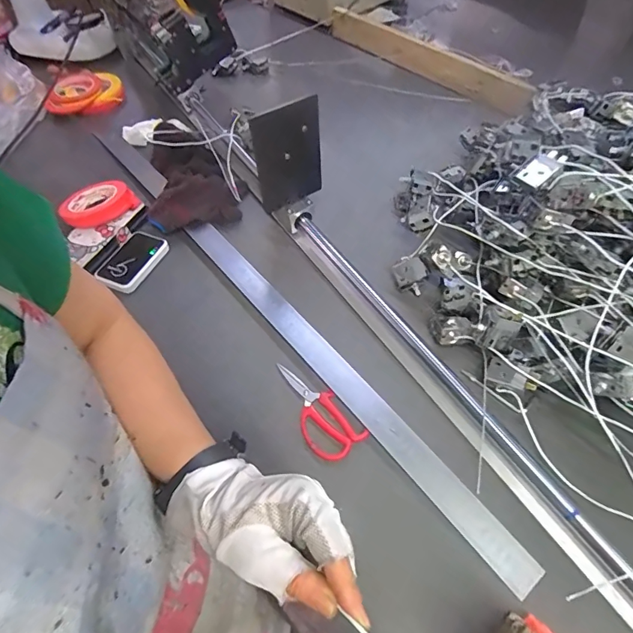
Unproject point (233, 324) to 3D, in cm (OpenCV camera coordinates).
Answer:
(-11.4, 1.0, 60.3)

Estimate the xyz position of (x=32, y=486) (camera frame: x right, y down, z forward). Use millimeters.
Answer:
(-133, 80, 206)

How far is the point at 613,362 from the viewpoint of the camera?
0.47 m

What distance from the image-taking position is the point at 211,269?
0.66m

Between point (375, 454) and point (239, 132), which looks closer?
point (375, 454)

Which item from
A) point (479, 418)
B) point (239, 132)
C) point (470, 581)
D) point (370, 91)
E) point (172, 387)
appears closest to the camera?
point (172, 387)

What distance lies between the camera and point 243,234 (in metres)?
0.70

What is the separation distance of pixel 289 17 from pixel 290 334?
3.601 ft

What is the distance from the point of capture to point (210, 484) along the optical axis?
0.29 metres

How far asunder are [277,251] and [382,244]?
0.17m

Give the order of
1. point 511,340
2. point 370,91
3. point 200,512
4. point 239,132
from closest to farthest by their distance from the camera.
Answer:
point 200,512 → point 511,340 → point 239,132 → point 370,91

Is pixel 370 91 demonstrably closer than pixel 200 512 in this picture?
No

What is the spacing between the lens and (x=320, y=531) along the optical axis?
0.849ft

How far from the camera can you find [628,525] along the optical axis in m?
0.44

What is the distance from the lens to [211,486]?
11.57 inches

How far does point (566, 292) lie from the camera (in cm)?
50.2

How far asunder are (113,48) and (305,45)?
463mm

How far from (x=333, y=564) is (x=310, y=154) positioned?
524 millimetres

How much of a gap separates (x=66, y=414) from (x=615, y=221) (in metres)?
0.55

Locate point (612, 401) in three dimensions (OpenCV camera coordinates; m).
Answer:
(0.309, 0.089, 0.458)

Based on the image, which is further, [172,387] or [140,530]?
[172,387]

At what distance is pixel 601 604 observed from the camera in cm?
39.6

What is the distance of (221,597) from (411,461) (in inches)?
8.84
